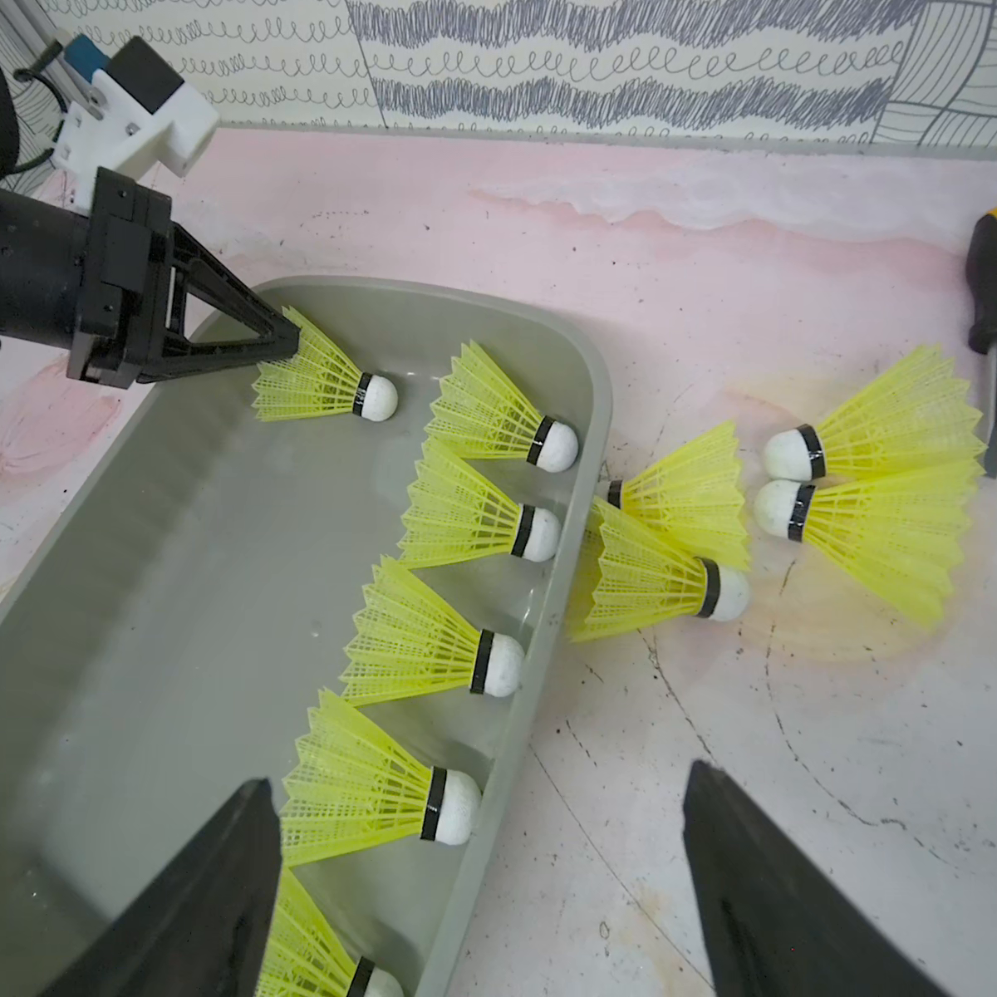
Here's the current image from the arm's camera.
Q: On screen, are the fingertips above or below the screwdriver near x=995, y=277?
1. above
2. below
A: 2
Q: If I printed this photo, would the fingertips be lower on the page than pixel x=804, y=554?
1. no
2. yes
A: 2
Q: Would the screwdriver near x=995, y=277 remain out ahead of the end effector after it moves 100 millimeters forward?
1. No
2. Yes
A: 2
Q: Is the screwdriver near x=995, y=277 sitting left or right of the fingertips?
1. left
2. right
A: 2
